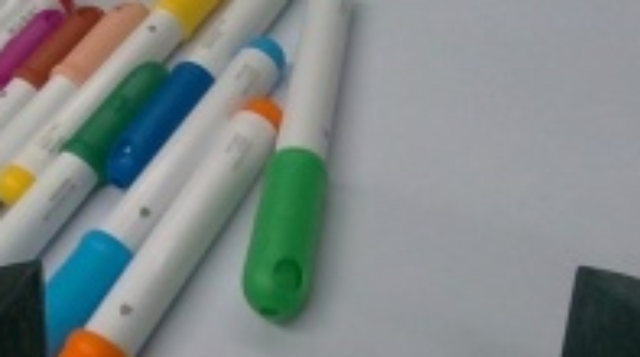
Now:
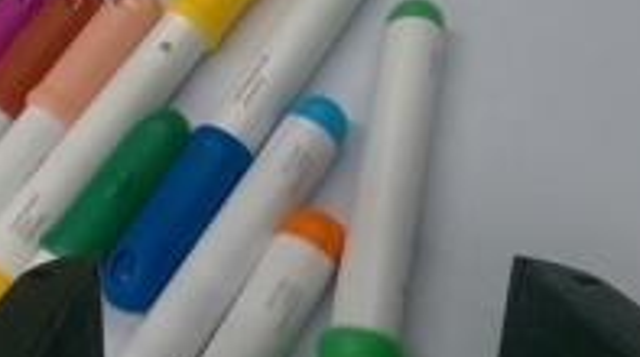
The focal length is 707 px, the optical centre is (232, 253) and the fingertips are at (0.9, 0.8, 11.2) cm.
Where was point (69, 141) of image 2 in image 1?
[80, 93]
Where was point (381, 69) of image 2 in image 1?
[306, 19]
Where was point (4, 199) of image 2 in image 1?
[33, 131]
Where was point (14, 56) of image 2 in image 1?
[41, 51]
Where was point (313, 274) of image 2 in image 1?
[258, 131]
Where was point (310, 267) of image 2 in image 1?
[256, 126]
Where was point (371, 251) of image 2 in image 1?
[301, 113]
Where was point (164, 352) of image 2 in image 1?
[151, 193]
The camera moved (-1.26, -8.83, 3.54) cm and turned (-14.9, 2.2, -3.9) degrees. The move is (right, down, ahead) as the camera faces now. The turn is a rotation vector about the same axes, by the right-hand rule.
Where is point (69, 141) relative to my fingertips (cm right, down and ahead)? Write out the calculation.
Same point in image 1: (80, 93)
Lens distortion: small
Corrected for the turn = (80, 93) rotated by (14.9, -2.2, 3.9) degrees = (53, -133)
Shift in y = -133 - 141 = -274 px
Pixels from centre = -133 - 253 = -386 px
Depth = (focal length × move down - pixels from centre × move ahead) / shift = (707 × (-8.83) - (-386) × 3.54) / (-274) = (-6242.81 - (-1366.44)) / (-274) = -4876.37 / (-274) = 17.8 cm
Right of the camera = (x - centre x) × depth / focal length = (69 - 232) × 17.8 / 707 = -4.1 cm
Down from the camera = (y - centre y) × depth / focal length = (141 - 253) × 17.8 / 707 = -2.8 cm
Offset = (right, down, depth) - fingertips = (-4.1, -2.8, 17.8) - (0.9, 0.8, 11.2) = (-5.0, -3.6, 6.6) cm
Would the fingertips close on that exact spot? no
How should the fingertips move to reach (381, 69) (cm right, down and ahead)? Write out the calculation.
Same point in image 1: (306, 19)
Lens distortion: small
Corrected for the turn = (306, 19) rotated by (14.9, -2.2, 3.9) degrees = (311, -202)
Shift in y = -202 - 69 = -271 px
Pixels from centre = -202 - 253 = -455 px
Depth = (focal length × move down - pixels from centre × move ahead) / shift = (707 × (-8.83) - (-455) × 3.54) / (-271) = (-6242.81 - (-1610.7)) / (-271) = -4632.11 / (-271) = 17.1 cm
Right of the camera = (x - centre x) × depth / focal length = (381 - 232) × 17.1 / 707 = 3.6 cm
Down from the camera = (y - centre y) × depth / focal length = (69 - 253) × 17.1 / 707 = -4.5 cm
Offset = (right, down, depth) - fingertips = (3.6, -4.5, 17.1) - (0.9, 0.8, 11.2) = (2.7, -5.3, 5.9) cm
Would the fingertips close on that exact spot? no
